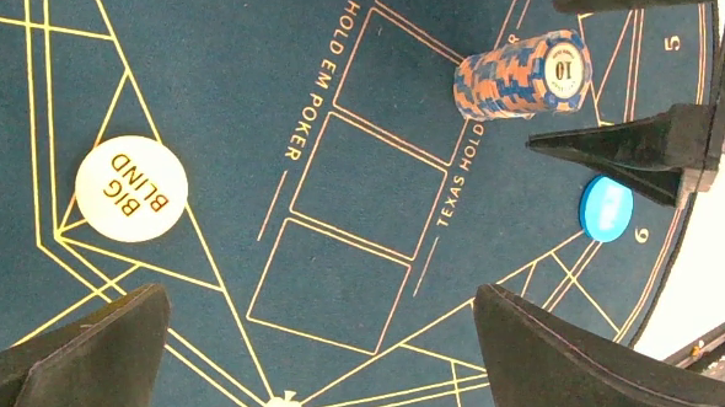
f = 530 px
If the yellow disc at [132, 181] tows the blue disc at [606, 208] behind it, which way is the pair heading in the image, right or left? left
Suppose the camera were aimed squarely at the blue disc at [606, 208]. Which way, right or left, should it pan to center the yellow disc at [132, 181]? left
